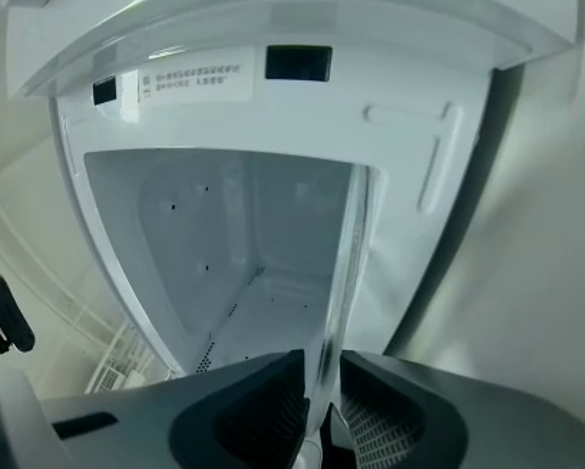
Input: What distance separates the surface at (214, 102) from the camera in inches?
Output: 3.0
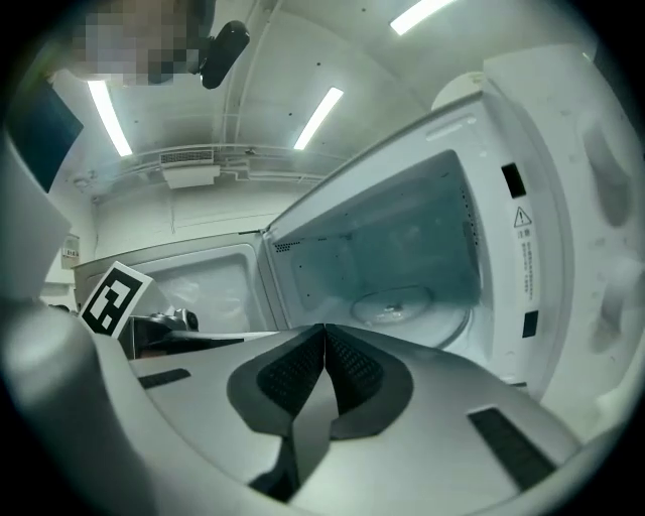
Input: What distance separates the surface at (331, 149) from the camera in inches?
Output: 139.9
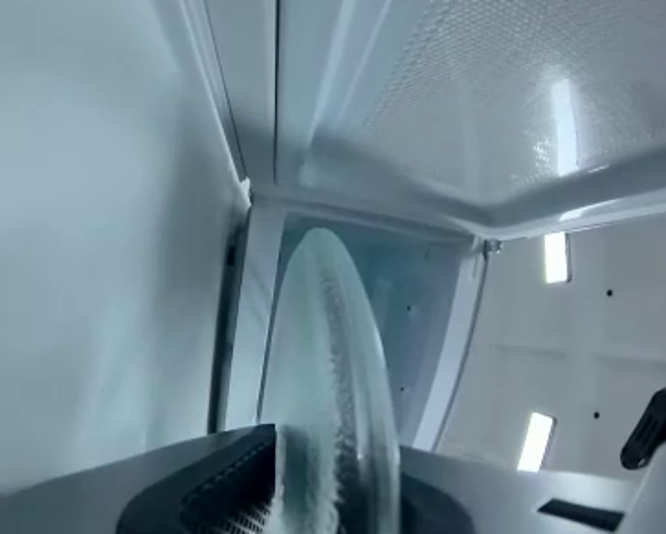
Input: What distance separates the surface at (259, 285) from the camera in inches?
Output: 8.9
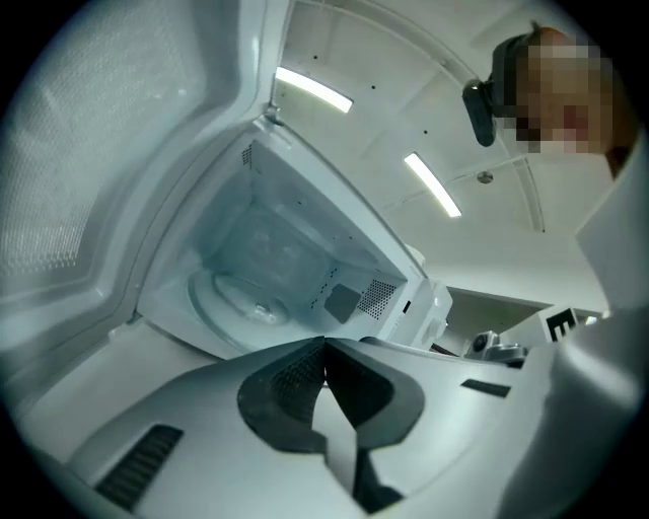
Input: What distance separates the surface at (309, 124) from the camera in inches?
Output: 106.8
